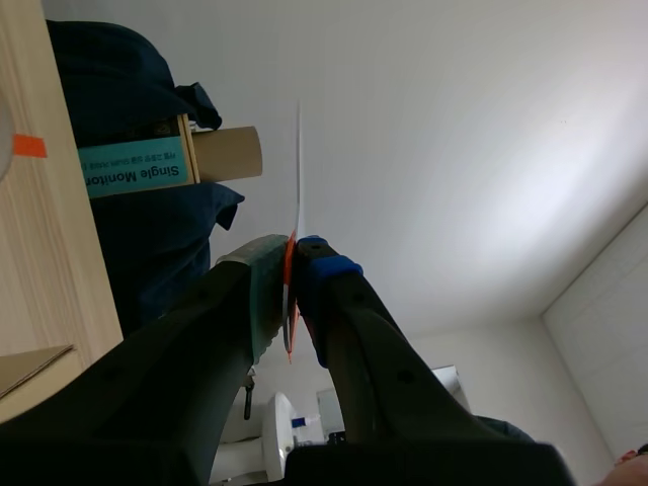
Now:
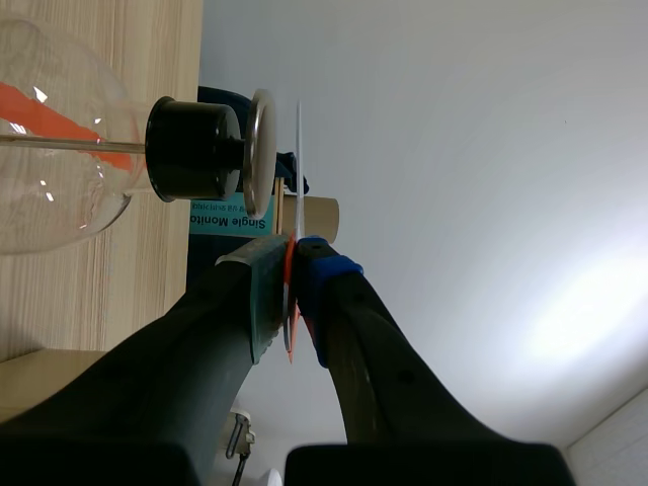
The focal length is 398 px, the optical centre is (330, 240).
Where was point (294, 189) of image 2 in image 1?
[204, 125]
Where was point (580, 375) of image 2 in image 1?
[545, 251]
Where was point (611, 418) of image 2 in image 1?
[576, 283]
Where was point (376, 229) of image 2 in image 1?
[320, 148]
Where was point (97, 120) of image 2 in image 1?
out of view
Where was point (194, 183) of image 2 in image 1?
moved
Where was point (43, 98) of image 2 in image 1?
out of view
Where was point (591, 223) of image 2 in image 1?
[537, 100]
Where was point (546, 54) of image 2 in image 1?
out of view
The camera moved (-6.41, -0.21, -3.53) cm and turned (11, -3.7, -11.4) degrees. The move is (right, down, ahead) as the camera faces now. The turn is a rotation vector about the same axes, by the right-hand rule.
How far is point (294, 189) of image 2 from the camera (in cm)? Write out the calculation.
Same point in image 1: (204, 125)
Lens distortion: small
Without the rotation = (204, 125) rotated by (-11, 3.7, 11.4) degrees = (252, 186)
Shift in x = 252 − 294 = -42 px
Pixels from centre = 252 − 330 = -78 px
Depth = (focal length × move right − pixels from centre × move ahead) / shift = (398 × (-6.41) − (-78) × (-3.53)) / (-42) = (-2551.18 − 275.34) / (-42) = -2826.52 / (-42) = 67.3 cm
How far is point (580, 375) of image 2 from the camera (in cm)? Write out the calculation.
Same point in image 1: (545, 251)
Lens distortion: small
Without the rotation = (545, 251) rotated by (-11, 3.7, 11.4) degrees = (573, 379)
Shift in x = 573 − 580 = -7 px, too small to triangulate
Depth by eye ≈ 182.3 cm
